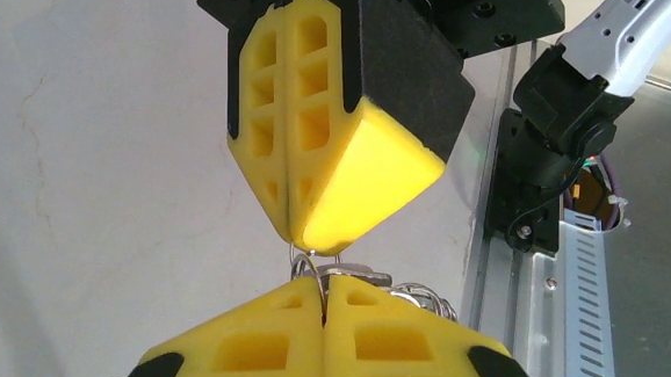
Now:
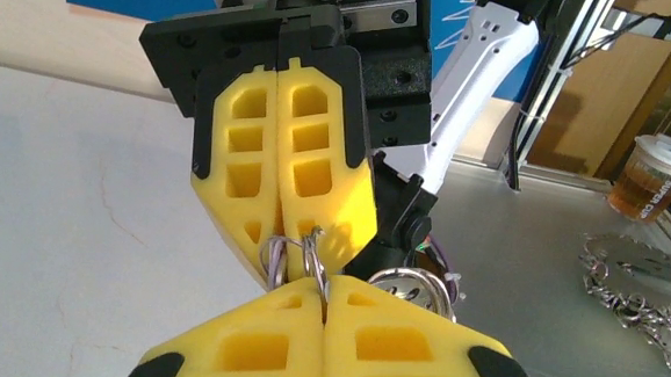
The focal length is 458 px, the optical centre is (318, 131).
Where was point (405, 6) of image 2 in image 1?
moved
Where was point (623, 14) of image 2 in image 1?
out of view
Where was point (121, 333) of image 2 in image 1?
hidden
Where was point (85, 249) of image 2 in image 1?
hidden
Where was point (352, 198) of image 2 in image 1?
moved
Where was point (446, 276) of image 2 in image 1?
[610, 199]
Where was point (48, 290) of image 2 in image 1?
[212, 134]
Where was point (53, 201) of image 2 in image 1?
[217, 57]
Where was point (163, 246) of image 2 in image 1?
hidden
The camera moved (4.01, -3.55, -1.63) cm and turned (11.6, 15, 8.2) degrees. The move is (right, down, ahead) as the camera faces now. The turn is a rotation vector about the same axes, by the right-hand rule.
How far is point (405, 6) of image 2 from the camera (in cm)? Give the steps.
Match in image 1: it moved, so can't triangulate
Estimated depth ~ 15.6 cm
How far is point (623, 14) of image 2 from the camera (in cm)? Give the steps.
Match in image 1: out of view, so can't triangulate
Estimated depth ~ 65.5 cm
